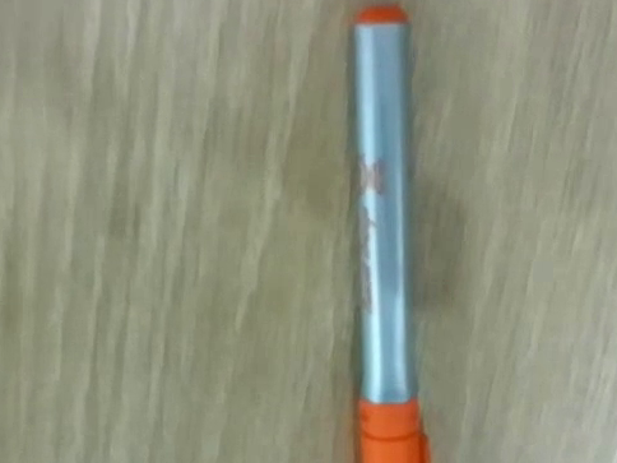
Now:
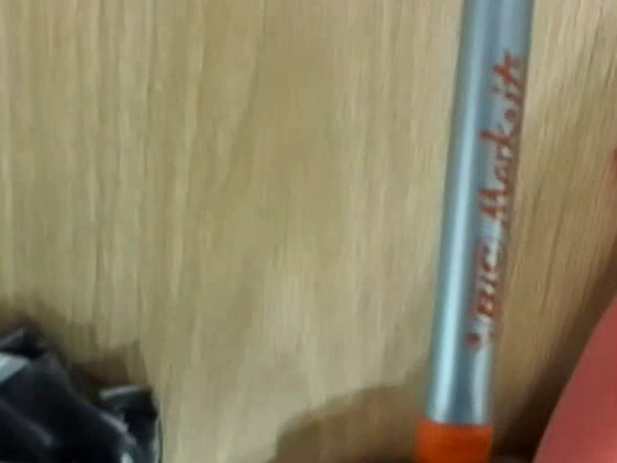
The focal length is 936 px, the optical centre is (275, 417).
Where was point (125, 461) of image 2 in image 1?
out of view
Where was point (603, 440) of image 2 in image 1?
out of view
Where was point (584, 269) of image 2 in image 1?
out of view
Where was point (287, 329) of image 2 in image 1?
out of view
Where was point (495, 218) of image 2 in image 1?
moved
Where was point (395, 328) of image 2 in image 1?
out of view
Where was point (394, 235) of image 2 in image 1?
out of view
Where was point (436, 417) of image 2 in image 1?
moved
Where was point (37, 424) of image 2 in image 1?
out of view
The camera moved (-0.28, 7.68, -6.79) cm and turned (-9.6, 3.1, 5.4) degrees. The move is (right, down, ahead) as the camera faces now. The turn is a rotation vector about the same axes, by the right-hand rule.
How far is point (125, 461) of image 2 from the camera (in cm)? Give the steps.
In image 1: out of view, so can't triangulate
Depth by eye ≈ 30.8 cm
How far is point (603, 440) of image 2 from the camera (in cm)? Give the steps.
In image 1: out of view, so can't triangulate
Depth by eye ≈ 28.5 cm
